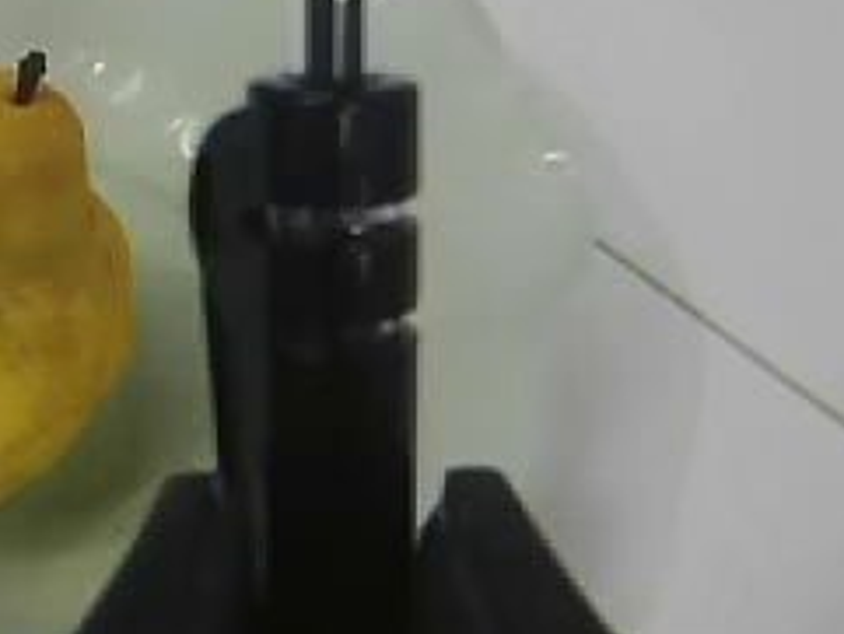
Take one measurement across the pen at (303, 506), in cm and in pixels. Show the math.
Real span: about 1.2 cm
Opposite edges: (225, 506), (414, 506)
Span in the image = 414 - 225 = 189 px
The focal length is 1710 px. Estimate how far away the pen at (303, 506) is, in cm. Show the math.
Distance from the camera = focal length * real span / span in the image = 1710 * 1.2 / 189 = 10.9 cm
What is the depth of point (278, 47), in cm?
40.8
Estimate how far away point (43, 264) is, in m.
0.316
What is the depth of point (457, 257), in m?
0.365
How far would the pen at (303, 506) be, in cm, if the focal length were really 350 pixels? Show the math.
Distance from the camera = focal length * real span / span in the image = 350 * 1.2 / 189 = 2.2 cm
